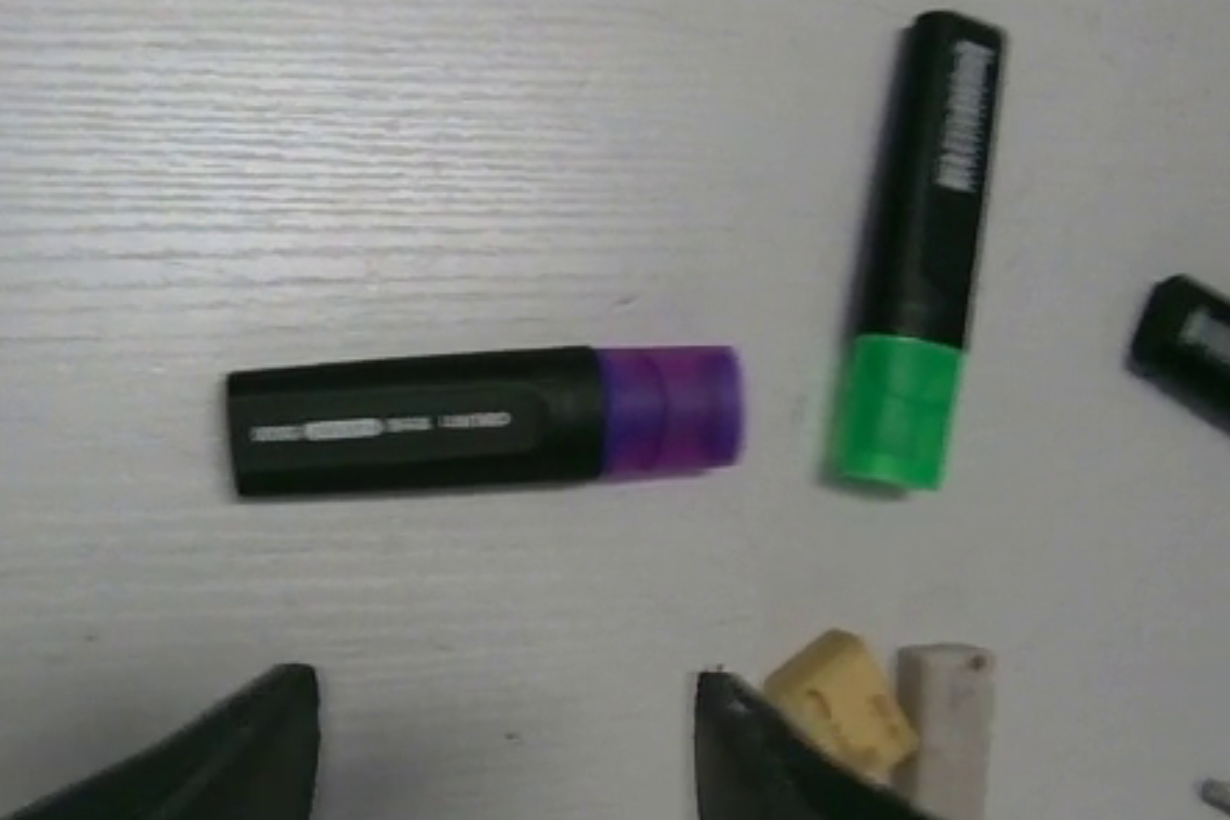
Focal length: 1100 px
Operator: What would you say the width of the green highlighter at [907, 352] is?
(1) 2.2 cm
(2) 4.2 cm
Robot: (1) 2.2 cm
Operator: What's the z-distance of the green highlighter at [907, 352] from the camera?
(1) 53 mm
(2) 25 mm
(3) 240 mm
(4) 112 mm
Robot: (3) 240 mm
